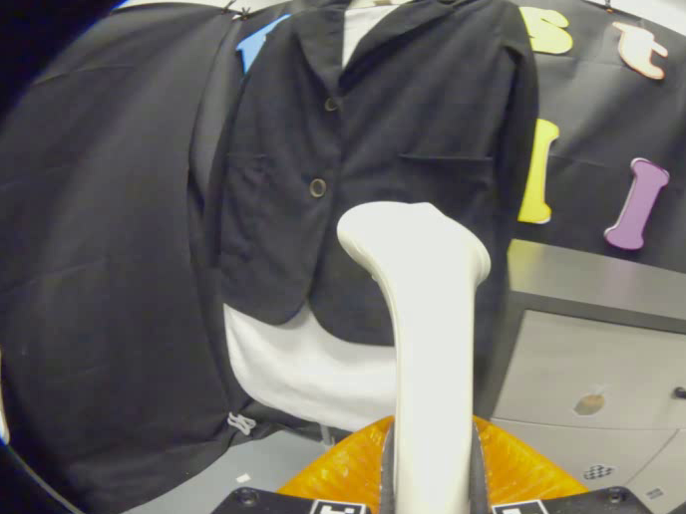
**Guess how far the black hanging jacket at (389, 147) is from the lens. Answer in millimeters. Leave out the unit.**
293

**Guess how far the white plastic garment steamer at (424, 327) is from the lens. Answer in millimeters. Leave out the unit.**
121

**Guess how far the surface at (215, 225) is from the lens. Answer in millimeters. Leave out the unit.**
376

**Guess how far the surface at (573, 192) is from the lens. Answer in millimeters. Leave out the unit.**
542

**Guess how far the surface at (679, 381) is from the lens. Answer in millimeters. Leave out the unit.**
133

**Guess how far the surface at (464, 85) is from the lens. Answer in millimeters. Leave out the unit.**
266

